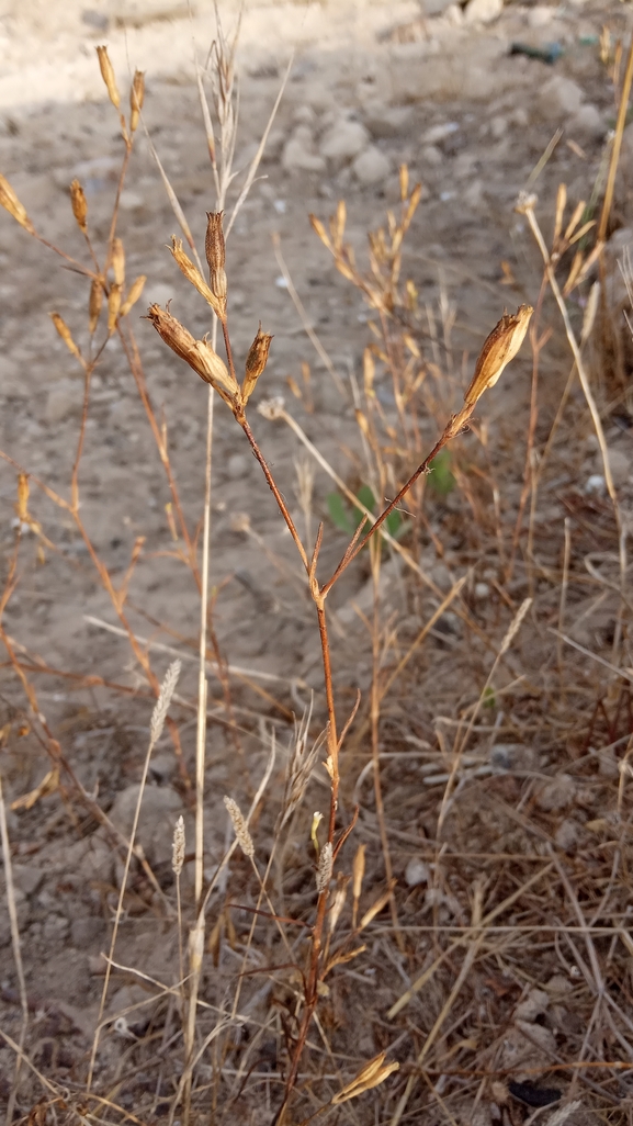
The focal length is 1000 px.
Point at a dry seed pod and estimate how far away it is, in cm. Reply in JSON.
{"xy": [498, 351], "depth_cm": 13.8}
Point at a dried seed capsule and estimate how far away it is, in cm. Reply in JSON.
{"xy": [216, 257], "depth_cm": 13.4}
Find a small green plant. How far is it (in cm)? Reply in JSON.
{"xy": [357, 514], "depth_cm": 41.1}
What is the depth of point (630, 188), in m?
0.52
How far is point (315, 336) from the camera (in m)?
0.55
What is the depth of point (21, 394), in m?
0.52
